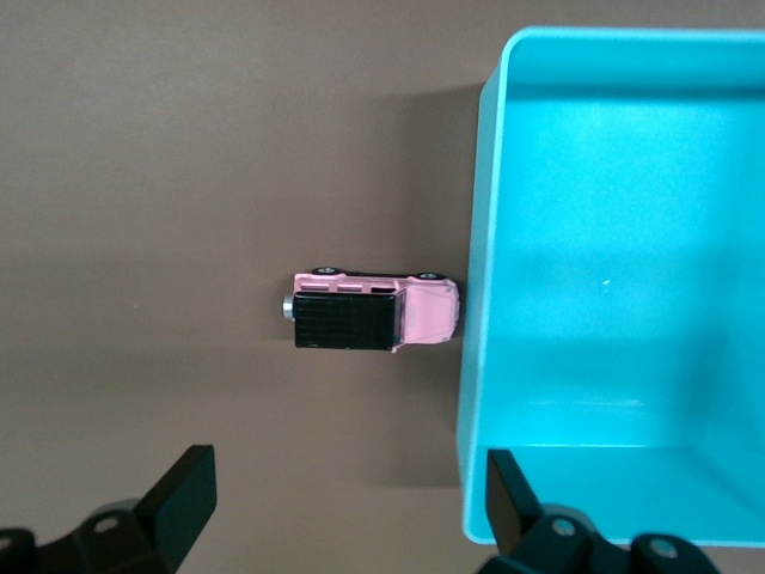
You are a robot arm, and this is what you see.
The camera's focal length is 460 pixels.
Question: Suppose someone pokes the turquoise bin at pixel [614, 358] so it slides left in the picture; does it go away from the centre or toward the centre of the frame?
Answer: toward the centre

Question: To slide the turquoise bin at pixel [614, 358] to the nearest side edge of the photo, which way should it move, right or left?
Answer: right

